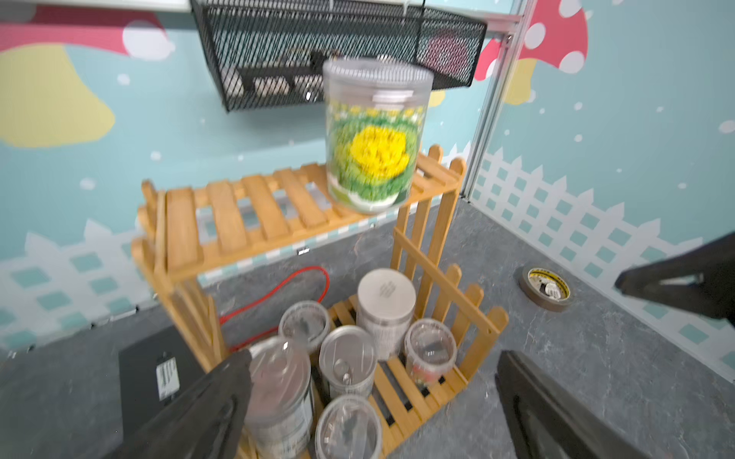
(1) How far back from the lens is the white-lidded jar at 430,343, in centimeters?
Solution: About 35.1 cm.
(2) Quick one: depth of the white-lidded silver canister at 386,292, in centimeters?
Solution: About 36.1 cm.
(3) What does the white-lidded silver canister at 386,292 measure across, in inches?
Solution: About 2.9 in.
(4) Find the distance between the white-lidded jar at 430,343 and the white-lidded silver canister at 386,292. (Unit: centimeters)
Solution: About 8.7 cm.
